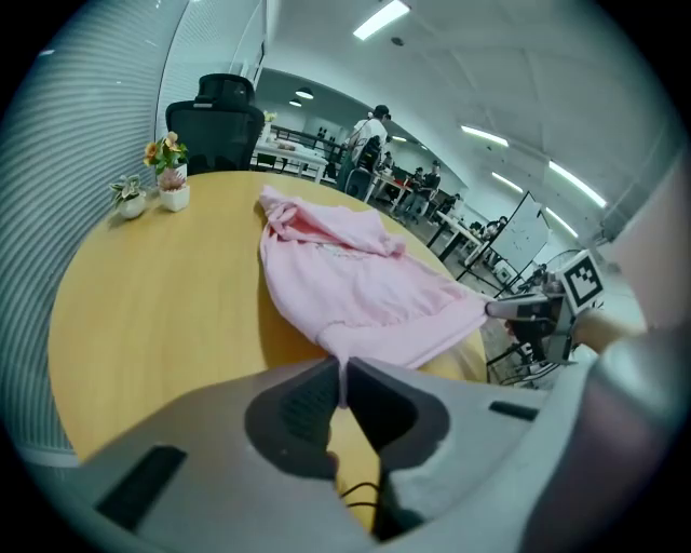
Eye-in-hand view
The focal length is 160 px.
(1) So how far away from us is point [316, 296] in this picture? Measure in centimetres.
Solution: 20.8 centimetres
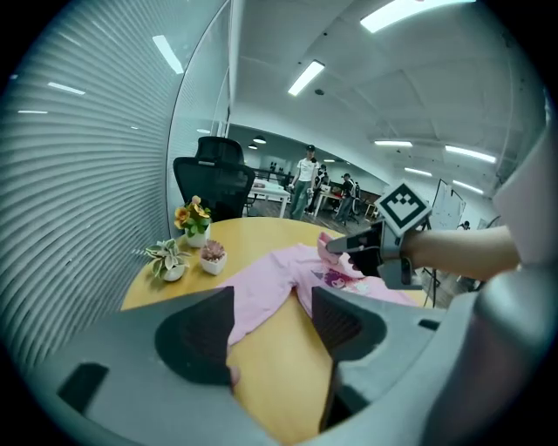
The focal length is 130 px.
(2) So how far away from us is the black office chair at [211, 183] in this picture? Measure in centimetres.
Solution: 71.8 centimetres
